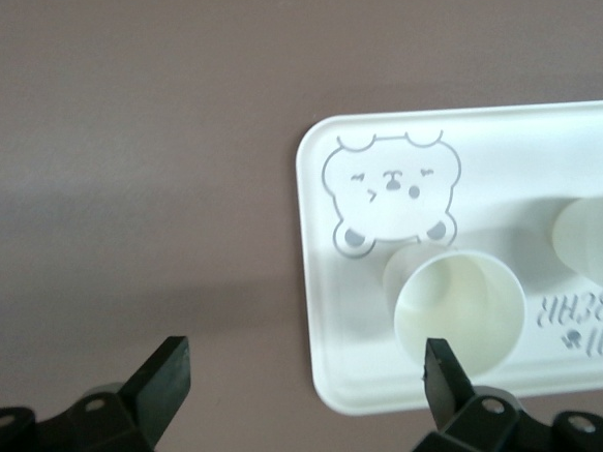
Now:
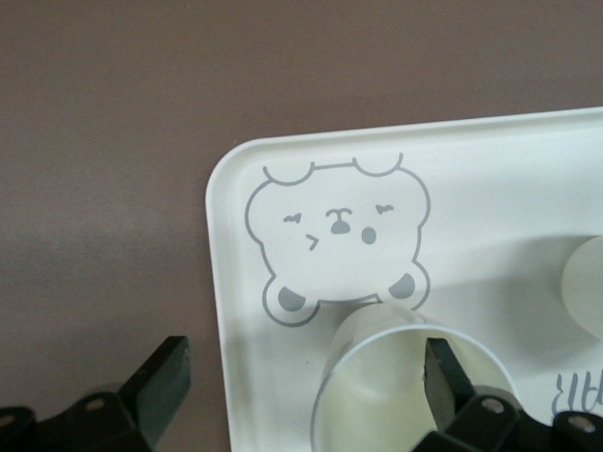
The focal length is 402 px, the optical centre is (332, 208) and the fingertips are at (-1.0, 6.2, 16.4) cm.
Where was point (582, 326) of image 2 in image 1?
[565, 263]
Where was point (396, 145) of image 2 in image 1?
[438, 124]
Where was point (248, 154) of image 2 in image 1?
[327, 127]
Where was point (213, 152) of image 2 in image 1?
[299, 123]
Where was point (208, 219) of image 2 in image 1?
[297, 177]
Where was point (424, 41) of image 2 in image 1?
[465, 42]
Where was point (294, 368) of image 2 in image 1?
[354, 289]
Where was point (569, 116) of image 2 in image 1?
[569, 107]
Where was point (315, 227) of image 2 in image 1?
[375, 184]
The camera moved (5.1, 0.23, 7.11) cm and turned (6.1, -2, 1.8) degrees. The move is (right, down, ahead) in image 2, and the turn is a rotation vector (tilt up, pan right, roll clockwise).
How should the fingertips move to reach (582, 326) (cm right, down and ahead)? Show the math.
Match in image 1: (565, 263)
Lens distortion: small
Corrected for the turn = (565, 263) rotated by (-6.1, 2, -1.8) degrees = (591, 301)
Parallax in y = 301 - 326 = -25 px
Pixels from centre = 301 - 208 = 93 px
Depth = (focal length * move down - pixels from centre * move ahead) / parallax = (402 * 0.23 - 93 * 7.11) / (-25) = (92.46 - 661.23) / (-25) = -568.77 / (-25) = 22.8 cm
Right of the camera ~ 14.4 cm
Down from the camera ~ 6.7 cm
Offset = (right, down, depth) - fingertips = (14.4, 6.7, 22.8) - (-1.0, 6.2, 16.4) = (15.4, 0.5, 6.4) cm
Between the fingers? no
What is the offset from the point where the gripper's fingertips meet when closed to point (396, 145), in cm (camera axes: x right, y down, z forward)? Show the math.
Match in image 1: (438, 124)
Lens distortion: small
Corrected for the turn = (438, 124) rotated by (-6.1, 2, -1.8) degrees = (449, 164)
Parallax in x = 449 - 396 = 53 px
Pixels from centre = 449 - 332 = 117 px
Depth = (focal length * move right - pixels from centre * move ahead) / parallax = (402 * 5.1 - 117 * 7.11) / 53 = (2050.2 - 831.87) / 53 = 1218.33 / 53 = 23.0 cm
Right of the camera = (x - centre x) * depth / focal length = (396 - 332) * 23.0 / 402 = 3.7 cm
Down from the camera = (y - centre y) * depth / focal length = (145 - 208) * 23.0 / 402 = -3.6 cm
Offset = (right, down, depth) - fingertips = (3.7, -3.6, 23.0) - (-1.0, 6.2, 16.4) = (4.7, -9.8, 6.6) cm
Between the fingers? no
